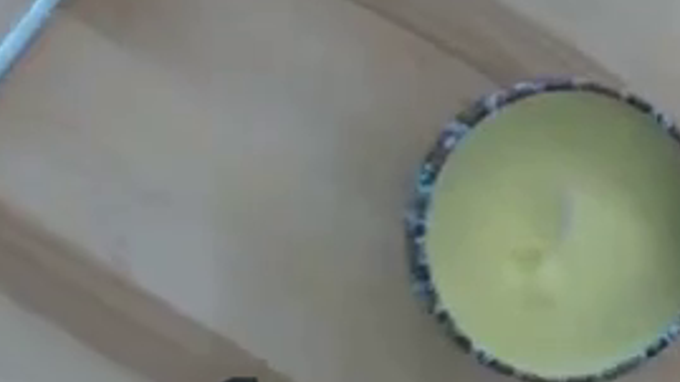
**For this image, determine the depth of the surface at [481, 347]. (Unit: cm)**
~16 cm

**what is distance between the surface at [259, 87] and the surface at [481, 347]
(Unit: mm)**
~81 mm

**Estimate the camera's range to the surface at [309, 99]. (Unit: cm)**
~19 cm

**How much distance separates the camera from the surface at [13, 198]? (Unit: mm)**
~202 mm

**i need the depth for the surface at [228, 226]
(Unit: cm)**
~20 cm

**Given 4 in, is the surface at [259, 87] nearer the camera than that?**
No

